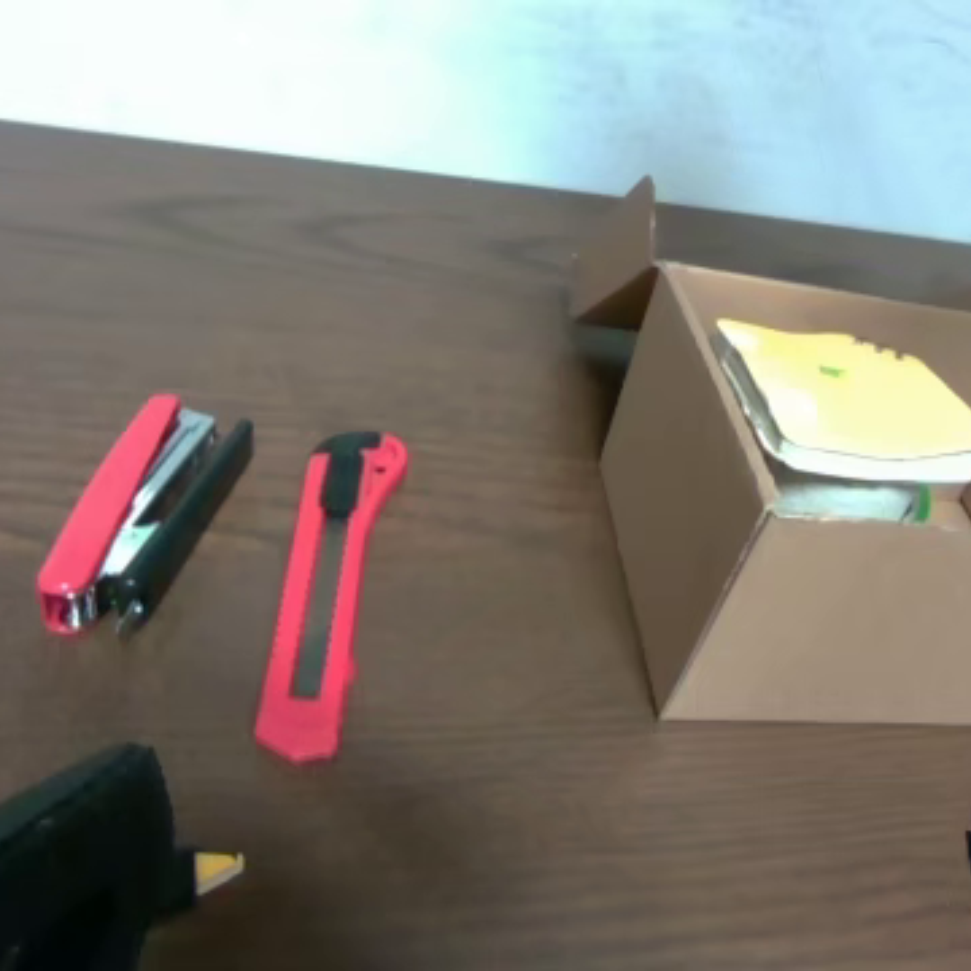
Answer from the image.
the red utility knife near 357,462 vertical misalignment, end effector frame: 6.9 centimeters down
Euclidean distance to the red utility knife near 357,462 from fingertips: 26.2 centimeters
